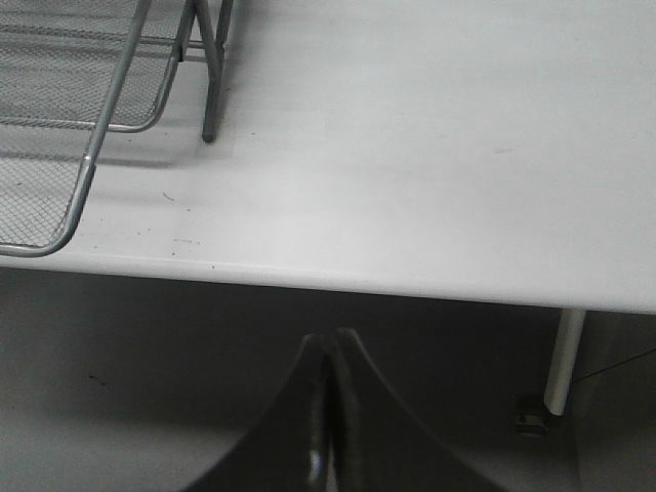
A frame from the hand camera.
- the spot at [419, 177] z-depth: 0.406 meters
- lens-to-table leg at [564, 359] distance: 0.705 meters
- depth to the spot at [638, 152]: 0.417 meters
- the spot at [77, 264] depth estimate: 0.376 meters
